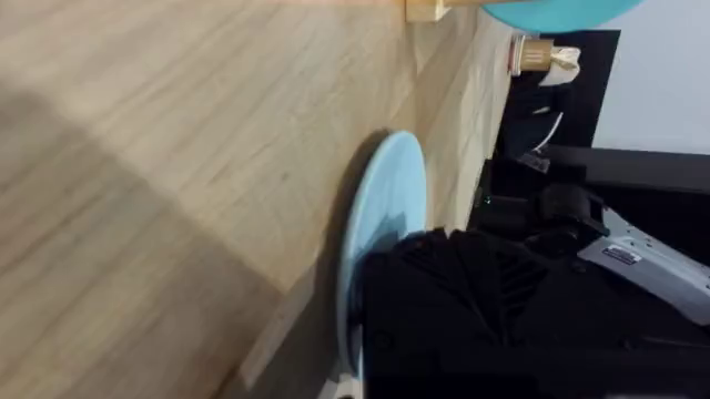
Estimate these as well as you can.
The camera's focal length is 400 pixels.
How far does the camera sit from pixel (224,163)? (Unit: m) 0.089 metres
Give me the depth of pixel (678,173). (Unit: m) 1.959 metres
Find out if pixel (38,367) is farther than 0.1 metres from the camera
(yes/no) No
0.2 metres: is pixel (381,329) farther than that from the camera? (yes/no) No
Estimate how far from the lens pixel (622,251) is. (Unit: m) 0.504 metres
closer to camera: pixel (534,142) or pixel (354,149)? Pixel (354,149)
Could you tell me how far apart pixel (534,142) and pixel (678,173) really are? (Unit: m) 0.891 metres
